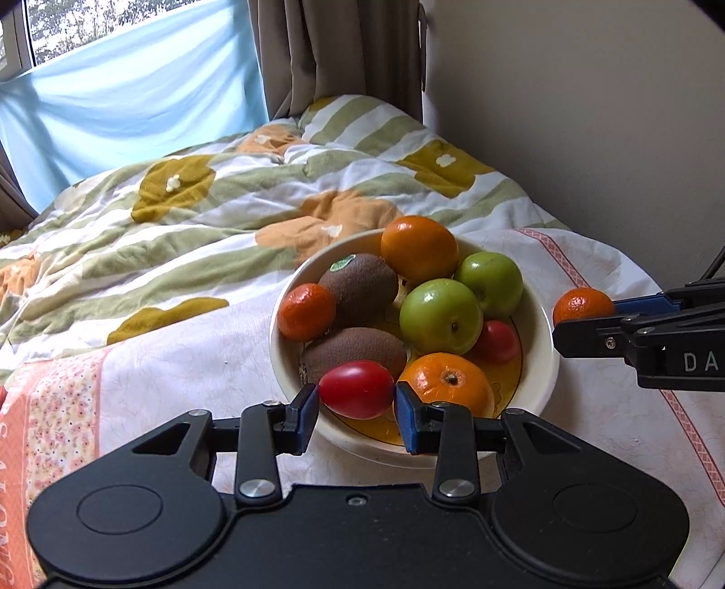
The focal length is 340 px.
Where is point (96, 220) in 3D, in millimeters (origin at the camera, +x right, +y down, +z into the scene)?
(-726, -260, 708)

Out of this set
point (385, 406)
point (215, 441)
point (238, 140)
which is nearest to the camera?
point (215, 441)

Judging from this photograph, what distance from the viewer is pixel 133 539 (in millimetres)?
39

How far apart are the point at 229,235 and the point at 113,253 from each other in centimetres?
28.3

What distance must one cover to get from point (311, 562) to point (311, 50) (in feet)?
3.915

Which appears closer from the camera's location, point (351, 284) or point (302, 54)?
point (351, 284)

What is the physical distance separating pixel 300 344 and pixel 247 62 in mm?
1324

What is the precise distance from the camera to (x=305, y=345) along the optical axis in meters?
0.221

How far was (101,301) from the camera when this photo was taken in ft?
1.837

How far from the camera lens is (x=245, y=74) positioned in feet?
3.410

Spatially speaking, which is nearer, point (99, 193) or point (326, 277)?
point (326, 277)

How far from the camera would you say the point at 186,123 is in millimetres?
1074

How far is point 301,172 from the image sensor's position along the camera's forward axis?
2.374 ft

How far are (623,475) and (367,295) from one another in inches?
7.70

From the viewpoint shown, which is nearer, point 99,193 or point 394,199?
point 394,199

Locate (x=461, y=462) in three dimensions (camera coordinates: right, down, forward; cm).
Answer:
(2.4, 3.5, 7.1)

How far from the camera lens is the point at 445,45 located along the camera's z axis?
2.922 ft

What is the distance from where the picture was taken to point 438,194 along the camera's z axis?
69.5 cm

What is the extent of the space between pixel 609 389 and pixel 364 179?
63.6 centimetres

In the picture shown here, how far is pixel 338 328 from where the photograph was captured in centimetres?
23.0

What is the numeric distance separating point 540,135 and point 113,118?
4.961 feet

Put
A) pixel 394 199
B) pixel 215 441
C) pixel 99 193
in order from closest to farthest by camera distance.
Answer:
pixel 215 441, pixel 394 199, pixel 99 193

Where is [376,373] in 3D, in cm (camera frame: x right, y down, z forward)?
(0.8, 2.6, 14.7)
